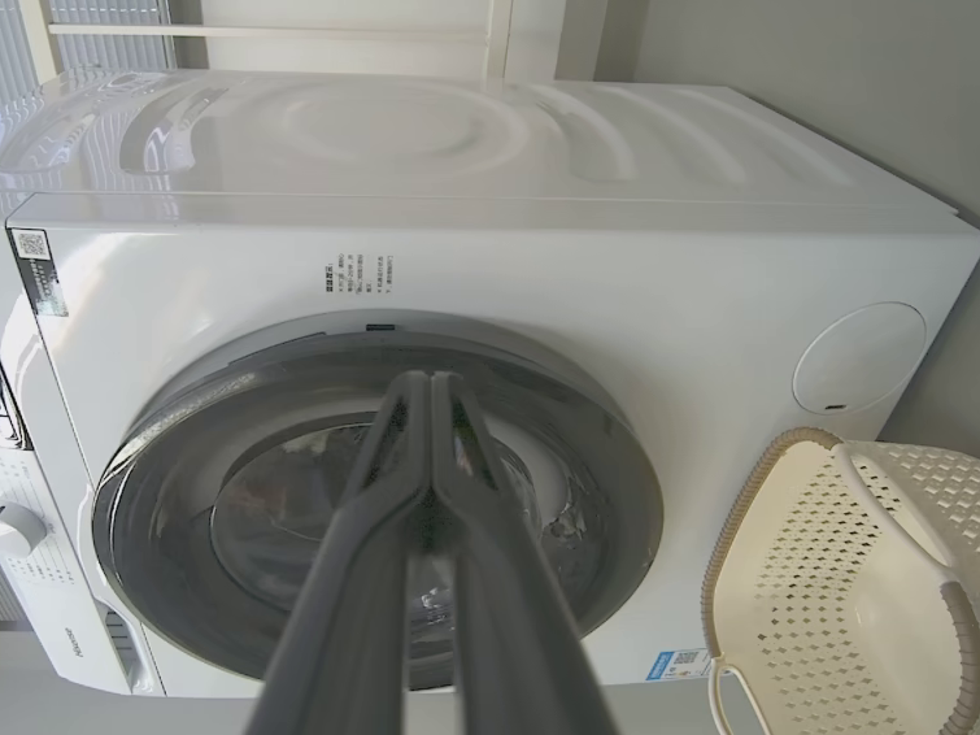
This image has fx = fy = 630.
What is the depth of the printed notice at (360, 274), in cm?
40.2
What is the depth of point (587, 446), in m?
0.440
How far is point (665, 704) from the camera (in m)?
0.975
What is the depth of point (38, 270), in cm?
40.2
